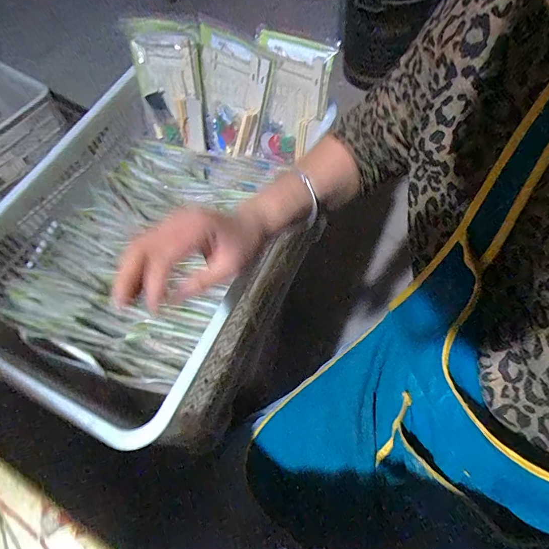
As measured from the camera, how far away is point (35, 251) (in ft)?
2.098

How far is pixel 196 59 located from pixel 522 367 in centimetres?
68.5

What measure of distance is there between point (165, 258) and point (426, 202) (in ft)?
0.689

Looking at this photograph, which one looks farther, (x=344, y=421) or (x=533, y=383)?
(x=344, y=421)

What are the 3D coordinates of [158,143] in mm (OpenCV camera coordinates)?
(-235, -265, 753)

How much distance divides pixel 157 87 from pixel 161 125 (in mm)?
68

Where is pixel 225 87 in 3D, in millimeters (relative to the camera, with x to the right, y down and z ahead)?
(-90, -341, 682)

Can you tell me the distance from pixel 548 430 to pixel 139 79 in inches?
30.93

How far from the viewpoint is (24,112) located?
1.281 m

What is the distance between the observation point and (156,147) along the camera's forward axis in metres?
0.752

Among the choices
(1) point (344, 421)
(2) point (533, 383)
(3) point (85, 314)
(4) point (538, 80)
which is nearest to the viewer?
(4) point (538, 80)

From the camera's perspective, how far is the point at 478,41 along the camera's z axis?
22.5 centimetres

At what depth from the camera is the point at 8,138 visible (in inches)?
51.11

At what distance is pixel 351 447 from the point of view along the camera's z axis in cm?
46.6

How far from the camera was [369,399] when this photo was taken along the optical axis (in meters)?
0.460

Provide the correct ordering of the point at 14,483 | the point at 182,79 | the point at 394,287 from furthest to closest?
1. the point at 394,287
2. the point at 182,79
3. the point at 14,483

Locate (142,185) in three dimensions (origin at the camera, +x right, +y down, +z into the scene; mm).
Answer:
(-253, -170, 713)

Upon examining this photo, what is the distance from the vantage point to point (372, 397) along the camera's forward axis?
18.08 inches

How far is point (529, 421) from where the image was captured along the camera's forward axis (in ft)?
0.809

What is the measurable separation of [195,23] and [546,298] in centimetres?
66.1

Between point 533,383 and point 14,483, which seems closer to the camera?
point 533,383

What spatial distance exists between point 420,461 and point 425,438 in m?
0.031
